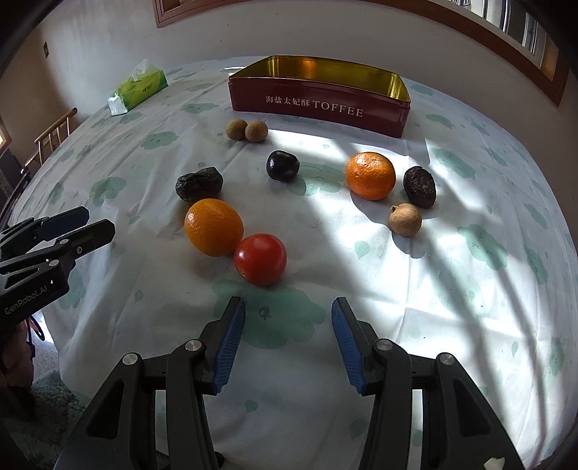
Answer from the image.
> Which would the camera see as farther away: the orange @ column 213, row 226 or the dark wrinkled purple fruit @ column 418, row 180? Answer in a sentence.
When the orange @ column 213, row 226 and the dark wrinkled purple fruit @ column 418, row 180 are compared by camera distance, the farther is the dark wrinkled purple fruit.
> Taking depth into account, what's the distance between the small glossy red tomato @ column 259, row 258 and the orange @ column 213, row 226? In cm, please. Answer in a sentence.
The distance from the small glossy red tomato @ column 259, row 258 to the orange @ column 213, row 226 is 3.5 centimetres.
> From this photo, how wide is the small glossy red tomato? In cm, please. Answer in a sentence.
The breadth of the small glossy red tomato is about 2.9 centimetres.
